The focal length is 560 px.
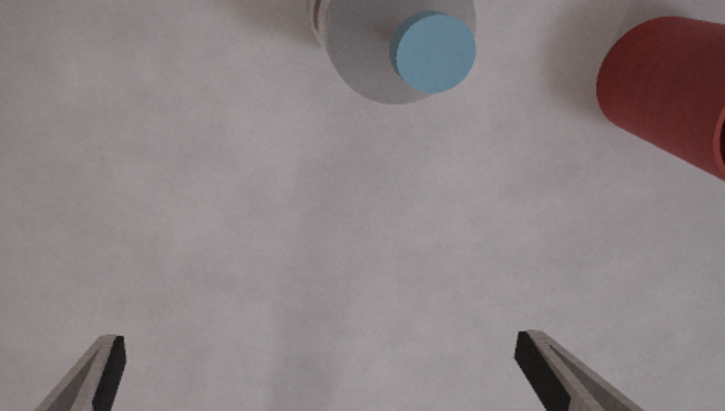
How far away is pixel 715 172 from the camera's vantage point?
356mm

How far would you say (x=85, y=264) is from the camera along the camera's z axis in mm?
427

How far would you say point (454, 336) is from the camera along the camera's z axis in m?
0.52

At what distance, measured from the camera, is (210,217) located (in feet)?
1.40

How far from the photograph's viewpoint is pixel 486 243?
0.48 m

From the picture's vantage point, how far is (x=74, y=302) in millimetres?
440

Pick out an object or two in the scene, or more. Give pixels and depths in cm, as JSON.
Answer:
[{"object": "bottle", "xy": [377, 17], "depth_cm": 23.8}]

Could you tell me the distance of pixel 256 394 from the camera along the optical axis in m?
0.51

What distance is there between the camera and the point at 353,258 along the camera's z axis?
465 mm
